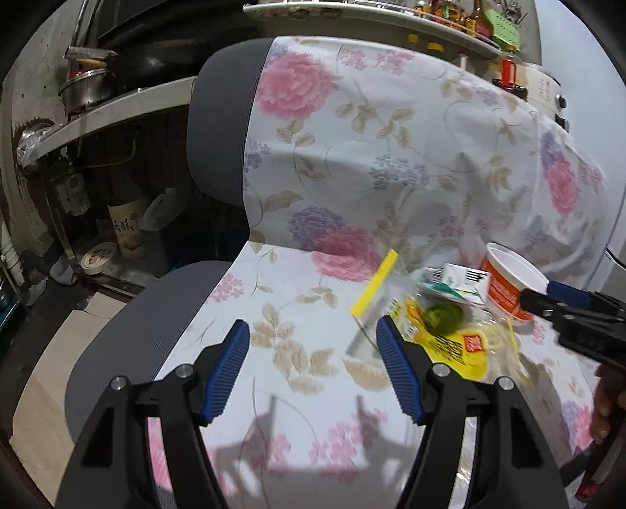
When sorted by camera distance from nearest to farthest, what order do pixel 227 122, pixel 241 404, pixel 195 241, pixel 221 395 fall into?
pixel 221 395 → pixel 241 404 → pixel 227 122 → pixel 195 241

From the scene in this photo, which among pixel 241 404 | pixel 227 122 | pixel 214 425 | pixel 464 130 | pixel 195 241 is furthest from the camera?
pixel 195 241

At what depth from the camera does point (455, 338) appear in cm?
23.4

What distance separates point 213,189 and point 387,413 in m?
0.354

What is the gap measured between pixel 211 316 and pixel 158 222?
0.592 meters

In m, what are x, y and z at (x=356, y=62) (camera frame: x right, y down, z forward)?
(0.059, -0.271, 0.235)

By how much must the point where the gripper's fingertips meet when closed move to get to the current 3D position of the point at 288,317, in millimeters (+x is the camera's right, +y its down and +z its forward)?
(-27, 26, 141)

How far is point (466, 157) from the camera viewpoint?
0.815 ft

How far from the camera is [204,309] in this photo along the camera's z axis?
259 mm

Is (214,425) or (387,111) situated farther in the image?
(387,111)

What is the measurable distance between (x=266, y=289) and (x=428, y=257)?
241mm

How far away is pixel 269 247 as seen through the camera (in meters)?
0.378

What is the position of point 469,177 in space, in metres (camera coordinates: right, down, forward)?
(0.213, -0.118, 0.260)

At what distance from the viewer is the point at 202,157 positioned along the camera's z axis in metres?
0.299

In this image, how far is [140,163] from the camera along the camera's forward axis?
0.754 m

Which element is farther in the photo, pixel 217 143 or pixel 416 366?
pixel 217 143

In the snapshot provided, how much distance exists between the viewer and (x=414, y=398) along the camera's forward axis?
0.066 meters

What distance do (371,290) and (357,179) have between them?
5.79 inches

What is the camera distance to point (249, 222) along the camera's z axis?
35.8 centimetres

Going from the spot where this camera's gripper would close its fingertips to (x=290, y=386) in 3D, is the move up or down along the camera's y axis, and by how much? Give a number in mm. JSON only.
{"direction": "down", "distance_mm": 75}

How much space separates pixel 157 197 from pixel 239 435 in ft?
2.625

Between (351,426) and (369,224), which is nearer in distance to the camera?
(351,426)

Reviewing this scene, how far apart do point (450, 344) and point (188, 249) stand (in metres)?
0.852

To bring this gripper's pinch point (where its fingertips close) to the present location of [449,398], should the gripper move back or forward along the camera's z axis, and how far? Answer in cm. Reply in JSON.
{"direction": "back", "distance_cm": 7.2}

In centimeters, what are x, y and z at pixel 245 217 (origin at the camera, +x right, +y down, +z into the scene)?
(-10.9, -7.5, 37.7)

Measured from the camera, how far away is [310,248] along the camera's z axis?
373 millimetres

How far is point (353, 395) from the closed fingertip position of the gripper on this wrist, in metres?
0.109
